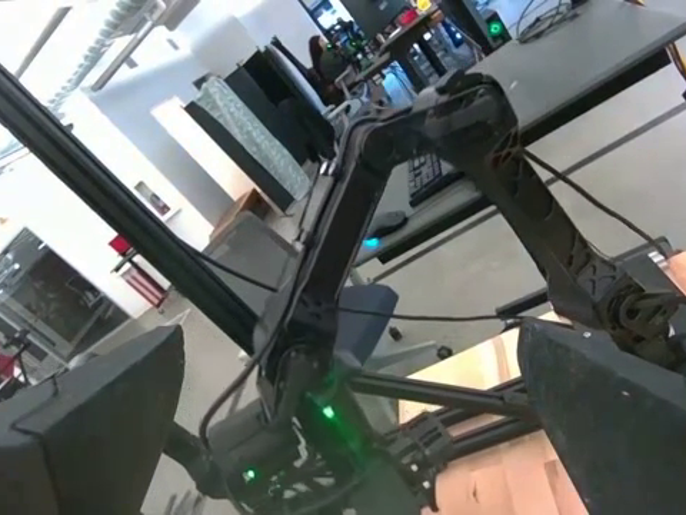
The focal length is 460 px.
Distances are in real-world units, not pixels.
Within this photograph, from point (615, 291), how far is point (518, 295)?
5.757ft

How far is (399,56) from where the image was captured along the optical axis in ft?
11.740

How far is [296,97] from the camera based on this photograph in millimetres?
4361

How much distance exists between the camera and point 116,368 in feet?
0.253

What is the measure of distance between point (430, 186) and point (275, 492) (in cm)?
84.1

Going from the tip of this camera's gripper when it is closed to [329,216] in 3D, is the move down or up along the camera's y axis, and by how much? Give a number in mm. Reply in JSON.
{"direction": "up", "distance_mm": 52}

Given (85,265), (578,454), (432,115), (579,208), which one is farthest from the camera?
(85,265)

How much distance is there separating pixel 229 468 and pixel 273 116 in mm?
4262

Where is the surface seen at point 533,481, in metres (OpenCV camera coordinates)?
(0.222, 0.262, 0.552)

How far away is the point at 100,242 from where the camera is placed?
15.339ft

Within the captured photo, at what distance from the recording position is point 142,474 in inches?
3.27

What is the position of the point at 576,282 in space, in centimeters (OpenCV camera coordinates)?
(23.1, 2.5, 47.4)

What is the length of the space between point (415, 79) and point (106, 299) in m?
3.732

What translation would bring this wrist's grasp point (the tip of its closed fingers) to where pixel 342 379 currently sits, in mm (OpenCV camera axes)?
(-4, 90, 302)

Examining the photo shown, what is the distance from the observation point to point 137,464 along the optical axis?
0.266 ft

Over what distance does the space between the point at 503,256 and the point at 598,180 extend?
2.123ft

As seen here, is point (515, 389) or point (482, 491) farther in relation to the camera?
point (515, 389)

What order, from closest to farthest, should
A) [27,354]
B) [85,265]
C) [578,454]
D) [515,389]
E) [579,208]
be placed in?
[578,454] → [515,389] → [579,208] → [27,354] → [85,265]

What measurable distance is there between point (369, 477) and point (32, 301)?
501.7 centimetres

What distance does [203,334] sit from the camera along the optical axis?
4.410 m

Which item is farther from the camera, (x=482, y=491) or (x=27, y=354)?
(x=27, y=354)

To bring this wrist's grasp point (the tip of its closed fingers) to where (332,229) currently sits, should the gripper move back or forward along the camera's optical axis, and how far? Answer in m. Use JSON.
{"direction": "forward", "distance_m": 0.264}

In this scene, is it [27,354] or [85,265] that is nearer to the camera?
[27,354]

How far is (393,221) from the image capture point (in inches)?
45.85

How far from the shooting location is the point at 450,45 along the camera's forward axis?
3.730 meters

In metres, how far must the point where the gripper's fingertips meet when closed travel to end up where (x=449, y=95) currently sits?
0.308

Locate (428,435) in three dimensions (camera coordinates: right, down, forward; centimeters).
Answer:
(8.3, 17.7, 46.3)
